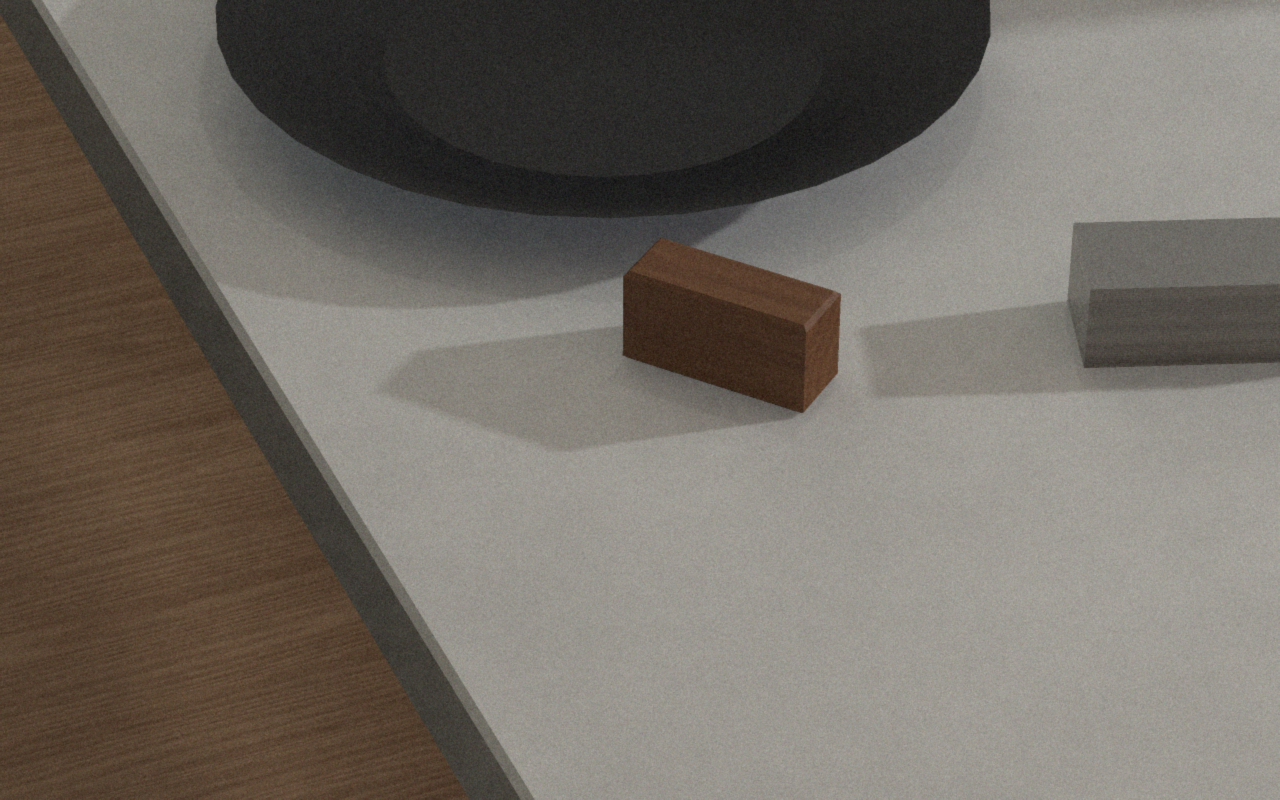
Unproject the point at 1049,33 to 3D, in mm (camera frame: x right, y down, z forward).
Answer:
(115, -103, 1169)

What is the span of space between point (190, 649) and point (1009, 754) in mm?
1290

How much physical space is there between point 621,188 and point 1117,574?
0.19 m

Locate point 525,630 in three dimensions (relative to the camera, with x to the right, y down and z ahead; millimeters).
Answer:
(-26, 53, 953)

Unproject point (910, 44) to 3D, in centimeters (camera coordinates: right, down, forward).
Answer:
(7.4, -9.7, 113.8)

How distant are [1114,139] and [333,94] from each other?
211 mm

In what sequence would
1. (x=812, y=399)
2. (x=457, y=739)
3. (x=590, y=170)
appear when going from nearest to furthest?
(x=457, y=739), (x=812, y=399), (x=590, y=170)

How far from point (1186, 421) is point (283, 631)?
3.972ft

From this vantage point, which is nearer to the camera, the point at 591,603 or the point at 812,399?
the point at 591,603

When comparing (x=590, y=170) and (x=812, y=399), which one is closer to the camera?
(x=812, y=399)

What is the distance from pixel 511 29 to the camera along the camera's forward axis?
1161mm

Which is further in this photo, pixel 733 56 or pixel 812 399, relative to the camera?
pixel 733 56

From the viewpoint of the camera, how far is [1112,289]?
40.34 inches

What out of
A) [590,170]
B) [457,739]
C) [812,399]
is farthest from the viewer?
[590,170]

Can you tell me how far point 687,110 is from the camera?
112.7 centimetres

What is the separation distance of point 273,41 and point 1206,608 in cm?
32.2

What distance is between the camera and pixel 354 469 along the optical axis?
3.289 feet

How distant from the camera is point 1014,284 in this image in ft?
3.50

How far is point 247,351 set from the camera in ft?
3.43

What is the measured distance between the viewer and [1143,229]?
3.431ft

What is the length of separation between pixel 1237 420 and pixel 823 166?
0.433 feet

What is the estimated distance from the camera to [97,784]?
2083 mm

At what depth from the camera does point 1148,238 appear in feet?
3.42
